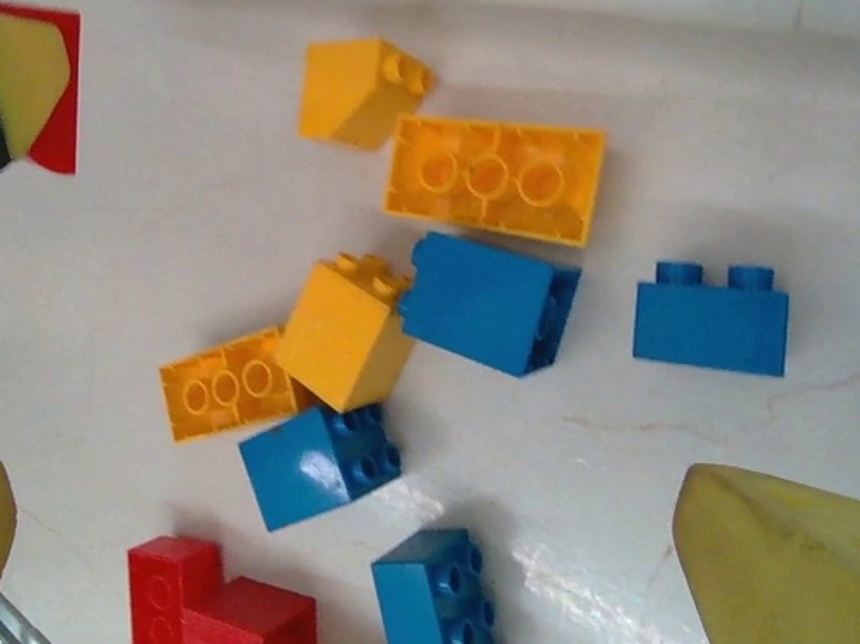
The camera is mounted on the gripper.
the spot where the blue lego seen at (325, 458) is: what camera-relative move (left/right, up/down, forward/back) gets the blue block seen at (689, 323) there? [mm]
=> 87 mm left, 49 mm down, 56 mm forward.
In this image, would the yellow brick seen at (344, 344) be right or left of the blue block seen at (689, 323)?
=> Left.
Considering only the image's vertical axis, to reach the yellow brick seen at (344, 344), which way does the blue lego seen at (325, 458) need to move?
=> Up.
